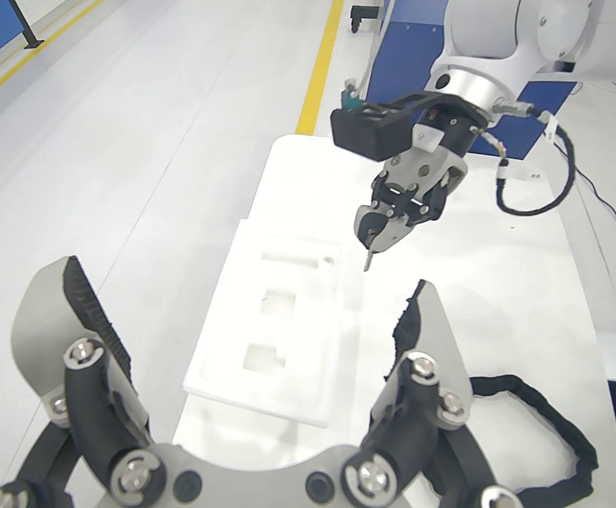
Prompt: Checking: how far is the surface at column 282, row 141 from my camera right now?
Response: 75.0 centimeters from the camera.

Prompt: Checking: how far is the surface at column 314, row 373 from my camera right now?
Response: 41.9 centimeters from the camera.

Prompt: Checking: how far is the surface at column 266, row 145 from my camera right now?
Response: 164.2 centimeters from the camera.

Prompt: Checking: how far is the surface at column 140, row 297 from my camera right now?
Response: 112.0 centimeters from the camera.

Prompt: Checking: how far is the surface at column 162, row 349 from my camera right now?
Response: 102.0 centimeters from the camera.

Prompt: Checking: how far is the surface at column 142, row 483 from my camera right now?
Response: 5.2 centimeters from the camera.

